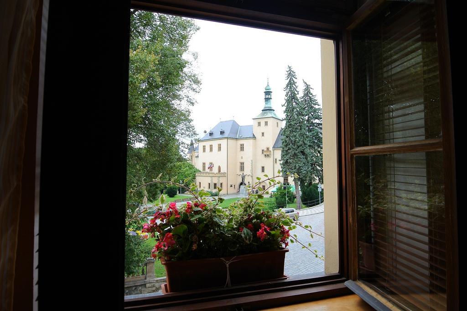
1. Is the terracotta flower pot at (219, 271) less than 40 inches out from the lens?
nope
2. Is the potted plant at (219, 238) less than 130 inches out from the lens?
yep
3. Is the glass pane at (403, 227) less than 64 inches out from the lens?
yep
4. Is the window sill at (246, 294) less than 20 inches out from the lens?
nope
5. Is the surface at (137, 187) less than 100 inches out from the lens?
yep
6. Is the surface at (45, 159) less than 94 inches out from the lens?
yep
